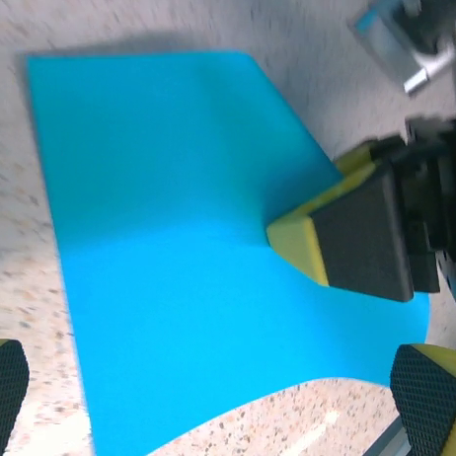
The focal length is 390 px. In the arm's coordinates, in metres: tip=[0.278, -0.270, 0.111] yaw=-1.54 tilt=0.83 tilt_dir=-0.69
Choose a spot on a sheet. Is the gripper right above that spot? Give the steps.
Sheet: pixel (174, 268)
Where the gripper would land: (80, 314)
Gap right in the image ≈ 0.046 m
Gap up in the image ≈ 0.020 m
Image right, in the arm's axes = (cos(yaw), sin(yaw)) = (cos(-1.54), sin(-1.54)) = (0.031, -1.000)
Image up, in the arm's axes = (-sin(yaw), cos(yaw)) = (1.000, 0.031)
Move = gap right * image right + gap up * image up = 0.046 * (0.031, -1.000) + 0.020 * (1.000, 0.031) = (0.021, -0.045) m
Target = tip + move = (0.278, -0.270) + (0.021, -0.045) = (0.299, -0.315) m
Distance to move = sqrt(0.021^2 + (-0.045)^2) = 0.050 m
Lined up (within 0.02 m)? 0.050 >= 0.02, so no
